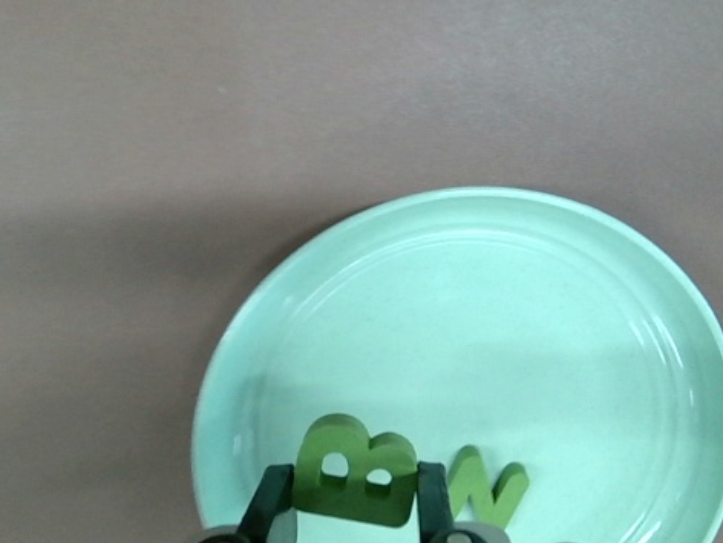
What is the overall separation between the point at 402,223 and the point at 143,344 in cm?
10.9

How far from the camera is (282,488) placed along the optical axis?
5.74 inches

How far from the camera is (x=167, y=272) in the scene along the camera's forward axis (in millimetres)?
222

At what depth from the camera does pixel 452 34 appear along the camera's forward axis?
20.6cm

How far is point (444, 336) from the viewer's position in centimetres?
22.3

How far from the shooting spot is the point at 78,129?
0.212 m

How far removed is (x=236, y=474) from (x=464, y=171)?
0.140m

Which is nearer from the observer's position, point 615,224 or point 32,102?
point 615,224

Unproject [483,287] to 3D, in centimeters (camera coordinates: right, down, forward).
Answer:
(4.5, 0.6, 21.9)

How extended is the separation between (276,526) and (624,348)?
0.151 metres

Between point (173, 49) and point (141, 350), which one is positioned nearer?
point (173, 49)

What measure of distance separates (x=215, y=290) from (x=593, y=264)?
0.140 meters

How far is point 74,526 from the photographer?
24.3 centimetres

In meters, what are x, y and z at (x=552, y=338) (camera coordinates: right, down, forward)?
(0.073, 0.025, 0.222)

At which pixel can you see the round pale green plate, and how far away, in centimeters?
[588, 307], 21.9 centimeters

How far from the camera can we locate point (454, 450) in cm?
23.2

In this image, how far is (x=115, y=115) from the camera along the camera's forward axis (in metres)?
0.212

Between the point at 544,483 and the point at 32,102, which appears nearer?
the point at 32,102
